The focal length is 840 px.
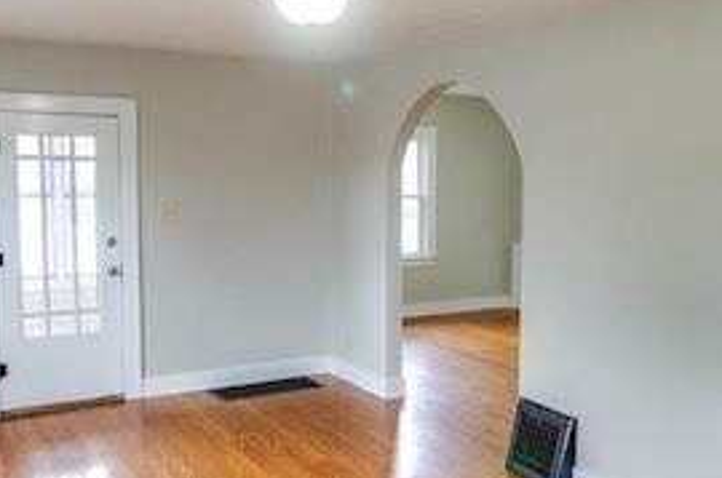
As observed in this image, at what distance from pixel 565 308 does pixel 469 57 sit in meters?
1.55

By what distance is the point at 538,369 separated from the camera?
431cm

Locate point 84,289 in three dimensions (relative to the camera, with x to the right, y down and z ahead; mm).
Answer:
(-1786, 332, 5506)

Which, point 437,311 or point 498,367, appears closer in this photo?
point 498,367

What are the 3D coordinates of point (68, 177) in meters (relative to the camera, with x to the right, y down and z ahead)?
(-1.85, -0.39, 5.40)

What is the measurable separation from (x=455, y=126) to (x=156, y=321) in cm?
459

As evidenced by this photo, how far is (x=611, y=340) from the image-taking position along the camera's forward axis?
3.84 m

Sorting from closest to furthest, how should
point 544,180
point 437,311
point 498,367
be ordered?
point 544,180, point 498,367, point 437,311

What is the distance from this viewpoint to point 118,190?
5531mm

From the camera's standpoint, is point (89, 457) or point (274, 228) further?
point (274, 228)

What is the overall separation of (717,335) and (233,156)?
3.61m

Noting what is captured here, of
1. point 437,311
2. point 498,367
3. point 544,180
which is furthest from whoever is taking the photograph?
point 437,311

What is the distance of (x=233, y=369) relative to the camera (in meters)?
6.06

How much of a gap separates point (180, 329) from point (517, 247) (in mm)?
4823

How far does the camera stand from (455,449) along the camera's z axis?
4.74m

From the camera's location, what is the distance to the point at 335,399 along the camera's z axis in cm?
576

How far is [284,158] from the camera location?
20.1 feet

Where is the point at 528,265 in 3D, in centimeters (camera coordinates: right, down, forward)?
(87, 14, 431)

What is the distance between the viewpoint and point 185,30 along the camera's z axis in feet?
15.5

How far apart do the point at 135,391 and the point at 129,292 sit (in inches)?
26.8

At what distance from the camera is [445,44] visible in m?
4.91

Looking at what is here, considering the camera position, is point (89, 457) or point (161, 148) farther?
point (161, 148)

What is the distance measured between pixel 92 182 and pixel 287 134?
141cm
